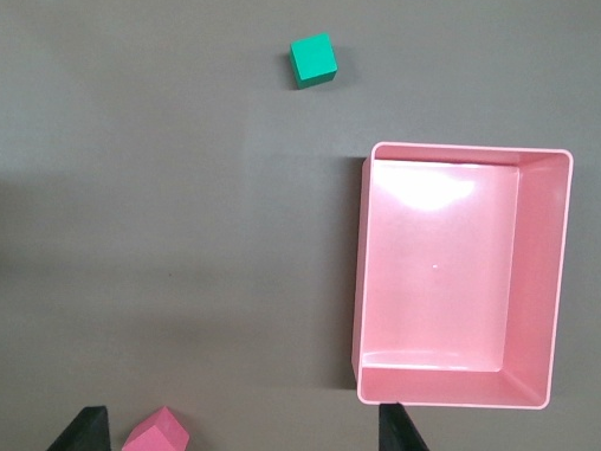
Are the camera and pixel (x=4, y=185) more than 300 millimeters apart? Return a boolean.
True
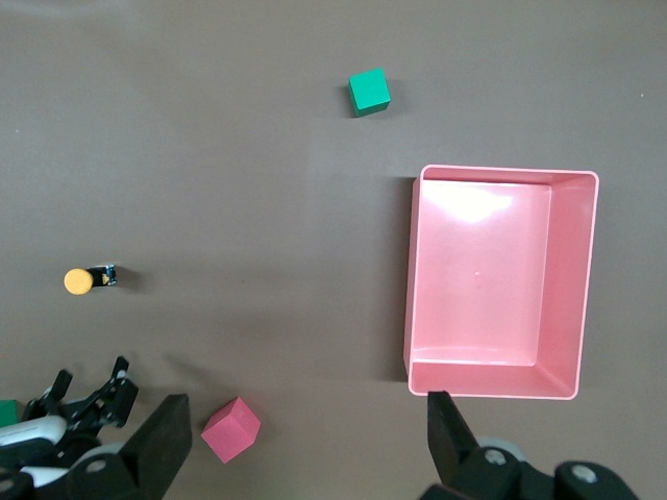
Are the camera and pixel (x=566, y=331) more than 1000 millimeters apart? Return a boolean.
False
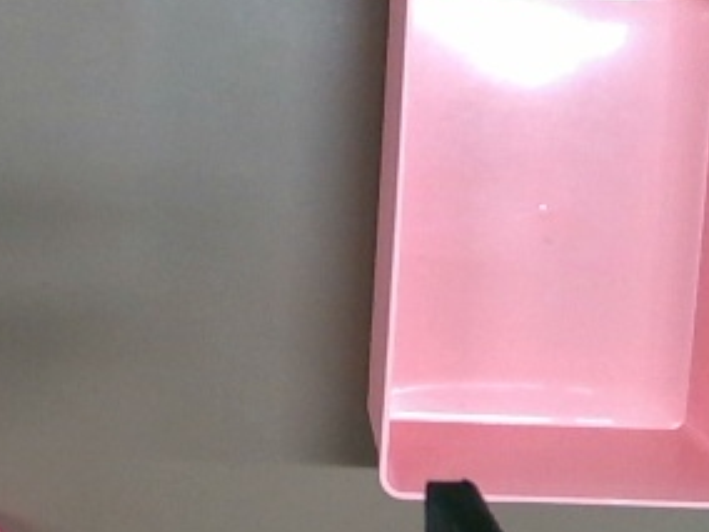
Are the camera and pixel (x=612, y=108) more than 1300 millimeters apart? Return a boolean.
False
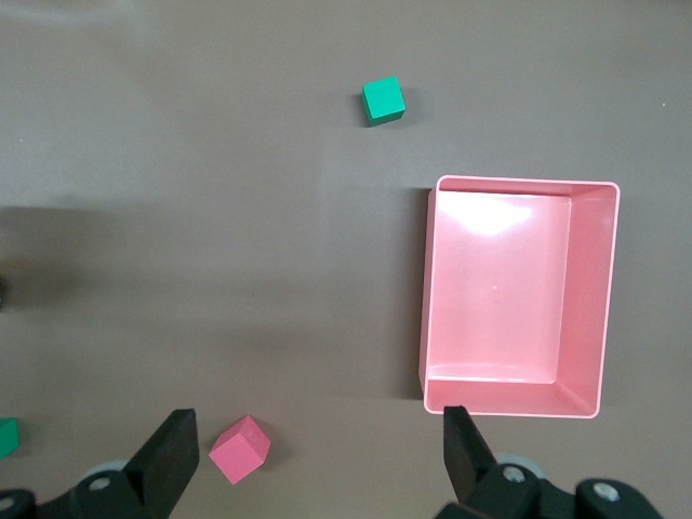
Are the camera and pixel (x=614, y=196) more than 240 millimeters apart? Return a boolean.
True
